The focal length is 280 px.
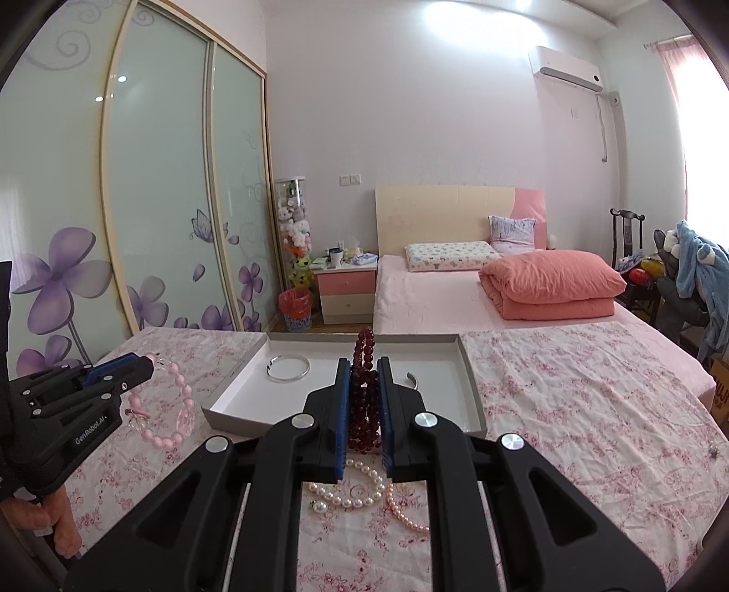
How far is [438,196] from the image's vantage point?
2.088 meters

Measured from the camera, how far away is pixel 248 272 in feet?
6.130

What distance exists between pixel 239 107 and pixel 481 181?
2003 mm

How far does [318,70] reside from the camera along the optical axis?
1.834 m

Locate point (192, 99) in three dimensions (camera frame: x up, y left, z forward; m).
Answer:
(1.121, 0.982, 1.084)

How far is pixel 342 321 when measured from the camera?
2.198 m

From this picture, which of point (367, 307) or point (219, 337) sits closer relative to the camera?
point (219, 337)

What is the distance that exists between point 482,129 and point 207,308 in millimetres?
2429

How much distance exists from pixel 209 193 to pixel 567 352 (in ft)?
5.801

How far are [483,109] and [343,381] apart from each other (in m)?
2.567

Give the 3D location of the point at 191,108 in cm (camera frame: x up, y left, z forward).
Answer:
(106.2, 97.8, 110.0)

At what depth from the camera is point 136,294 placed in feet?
2.918

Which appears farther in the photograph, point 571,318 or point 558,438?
point 571,318

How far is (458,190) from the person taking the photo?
2056 millimetres

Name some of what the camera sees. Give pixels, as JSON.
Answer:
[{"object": "dark red bead bracelet", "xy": [363, 392]}]

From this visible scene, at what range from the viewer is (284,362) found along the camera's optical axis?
17.09 inches

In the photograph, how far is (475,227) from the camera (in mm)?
2118

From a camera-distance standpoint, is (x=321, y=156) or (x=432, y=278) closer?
(x=432, y=278)
